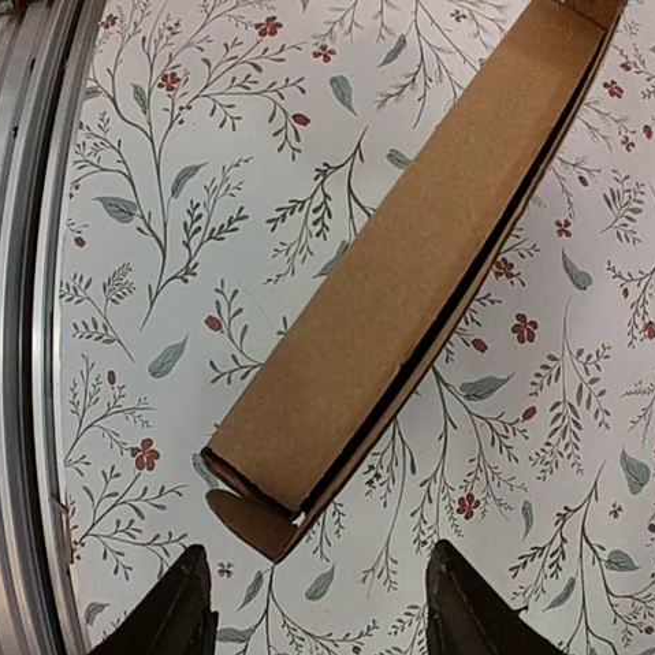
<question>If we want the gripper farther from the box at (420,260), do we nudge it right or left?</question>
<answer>Left.</answer>
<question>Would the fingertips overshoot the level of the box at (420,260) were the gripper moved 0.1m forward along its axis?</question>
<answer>Yes.</answer>
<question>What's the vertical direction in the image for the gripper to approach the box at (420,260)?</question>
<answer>Up.</answer>
